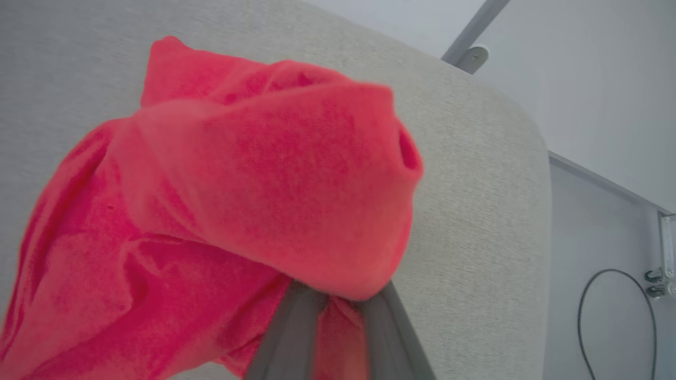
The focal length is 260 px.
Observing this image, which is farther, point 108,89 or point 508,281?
point 508,281

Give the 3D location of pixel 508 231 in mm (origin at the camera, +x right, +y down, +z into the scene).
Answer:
(177, 44, 267)

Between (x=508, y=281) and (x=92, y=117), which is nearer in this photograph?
(x=92, y=117)

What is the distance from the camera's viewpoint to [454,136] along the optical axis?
278 mm

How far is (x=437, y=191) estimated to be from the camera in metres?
0.251

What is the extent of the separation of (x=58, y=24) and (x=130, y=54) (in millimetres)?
66

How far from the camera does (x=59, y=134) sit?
0.580ft

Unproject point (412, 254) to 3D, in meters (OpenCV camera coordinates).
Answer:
(0.066, 0.056, 0.228)

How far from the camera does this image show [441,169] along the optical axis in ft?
0.852

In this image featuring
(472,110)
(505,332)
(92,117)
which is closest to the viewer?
(92,117)

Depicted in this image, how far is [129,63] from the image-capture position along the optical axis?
20.3cm

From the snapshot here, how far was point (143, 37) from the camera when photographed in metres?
0.213

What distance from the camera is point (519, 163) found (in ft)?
0.976

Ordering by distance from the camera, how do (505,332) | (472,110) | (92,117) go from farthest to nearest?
(472,110) → (505,332) → (92,117)

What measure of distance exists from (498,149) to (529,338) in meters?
0.195

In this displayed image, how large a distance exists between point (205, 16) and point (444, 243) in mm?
307

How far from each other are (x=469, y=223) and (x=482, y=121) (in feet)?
0.411

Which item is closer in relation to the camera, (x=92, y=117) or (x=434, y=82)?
(x=92, y=117)

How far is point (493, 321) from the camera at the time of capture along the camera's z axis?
238 millimetres

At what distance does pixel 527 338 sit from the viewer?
0.243 metres

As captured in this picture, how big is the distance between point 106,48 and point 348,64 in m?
0.208

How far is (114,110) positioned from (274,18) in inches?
6.64

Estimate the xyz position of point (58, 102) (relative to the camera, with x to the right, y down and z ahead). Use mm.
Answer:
(-205, -64, 182)
